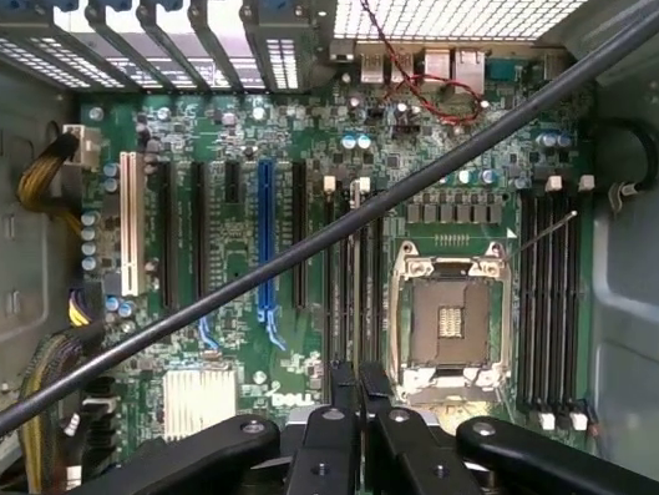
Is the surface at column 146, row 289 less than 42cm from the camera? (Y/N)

Y

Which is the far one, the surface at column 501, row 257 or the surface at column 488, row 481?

surface at column 501, row 257

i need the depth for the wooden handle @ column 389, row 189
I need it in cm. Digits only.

No wooden handle in view

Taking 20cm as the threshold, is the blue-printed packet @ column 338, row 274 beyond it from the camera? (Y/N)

Blue-printed packet not visible

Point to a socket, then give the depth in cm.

column 447, row 328, 31.5cm

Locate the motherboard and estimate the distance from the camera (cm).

column 234, row 132, 30.3cm

